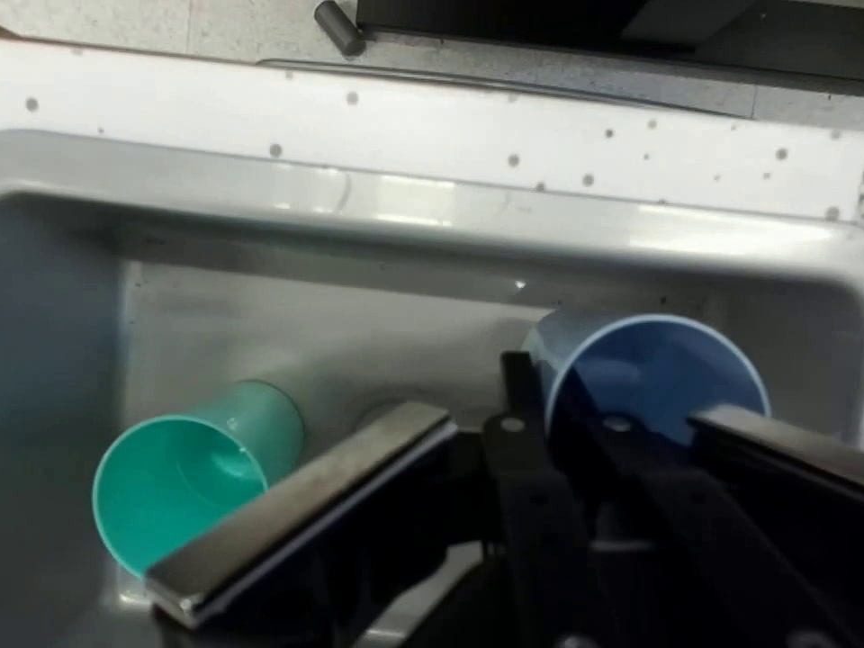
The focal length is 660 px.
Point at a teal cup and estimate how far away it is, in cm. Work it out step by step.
Position in the image: (198, 460)
Edge pixels: (97, 527), (288, 398)
Size in the image = √((288 - 97)² + (527 - 398)²) = 230 px
Actual size ≈ 7.4 cm
Distance = focal length × actual size / size in the image = 660 × 7.4 / 230 = 21.2 cm
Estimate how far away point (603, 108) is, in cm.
16.5
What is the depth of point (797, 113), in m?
0.689
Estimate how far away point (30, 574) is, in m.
0.207
